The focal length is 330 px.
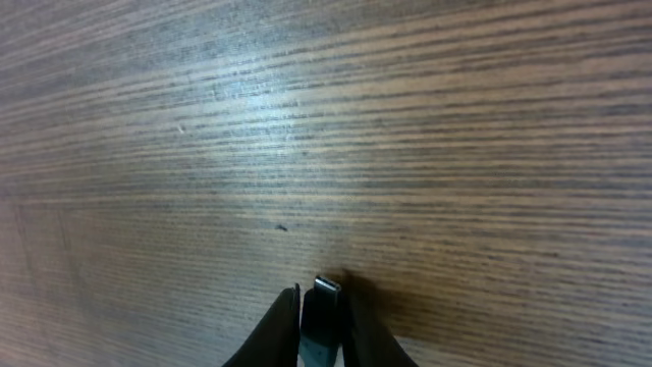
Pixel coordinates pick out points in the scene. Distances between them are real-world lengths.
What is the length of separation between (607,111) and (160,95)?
12.3cm

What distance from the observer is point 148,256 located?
0.129m

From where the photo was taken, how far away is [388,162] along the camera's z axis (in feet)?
0.283

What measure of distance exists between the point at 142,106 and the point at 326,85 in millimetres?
71

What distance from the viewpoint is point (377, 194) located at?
0.089 meters

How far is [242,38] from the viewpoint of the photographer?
96mm

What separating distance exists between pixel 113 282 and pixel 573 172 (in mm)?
167

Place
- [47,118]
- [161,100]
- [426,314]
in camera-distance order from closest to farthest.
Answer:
1. [426,314]
2. [161,100]
3. [47,118]

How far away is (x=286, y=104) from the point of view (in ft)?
0.310

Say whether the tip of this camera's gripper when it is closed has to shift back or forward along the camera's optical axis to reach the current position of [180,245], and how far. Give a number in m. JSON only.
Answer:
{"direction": "forward", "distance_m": 0.026}

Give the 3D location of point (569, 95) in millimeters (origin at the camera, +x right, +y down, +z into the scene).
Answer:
(52, -18, 69)

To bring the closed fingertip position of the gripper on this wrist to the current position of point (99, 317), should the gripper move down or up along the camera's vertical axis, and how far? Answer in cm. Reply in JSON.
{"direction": "down", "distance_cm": 2.7}

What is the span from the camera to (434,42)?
77 millimetres

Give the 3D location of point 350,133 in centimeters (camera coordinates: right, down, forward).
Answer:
(0.8, -1.3, 8.9)

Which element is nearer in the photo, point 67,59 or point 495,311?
point 495,311

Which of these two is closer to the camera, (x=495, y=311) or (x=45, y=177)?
(x=495, y=311)

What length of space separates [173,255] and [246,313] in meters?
0.035

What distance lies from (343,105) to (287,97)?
17 mm

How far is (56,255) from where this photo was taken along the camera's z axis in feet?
0.507

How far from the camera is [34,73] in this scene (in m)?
0.137

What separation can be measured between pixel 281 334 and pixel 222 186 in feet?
0.187

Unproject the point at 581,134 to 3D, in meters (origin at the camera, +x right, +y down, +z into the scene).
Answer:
(0.055, -0.010, 0.069)

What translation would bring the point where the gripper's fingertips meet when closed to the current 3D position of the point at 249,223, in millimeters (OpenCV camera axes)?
(-24, -21, 12)

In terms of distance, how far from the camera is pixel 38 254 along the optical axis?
0.161 meters

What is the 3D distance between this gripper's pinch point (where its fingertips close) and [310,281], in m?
0.009

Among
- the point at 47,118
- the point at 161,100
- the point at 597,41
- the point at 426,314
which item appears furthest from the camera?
the point at 47,118

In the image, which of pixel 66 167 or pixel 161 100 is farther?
pixel 66 167
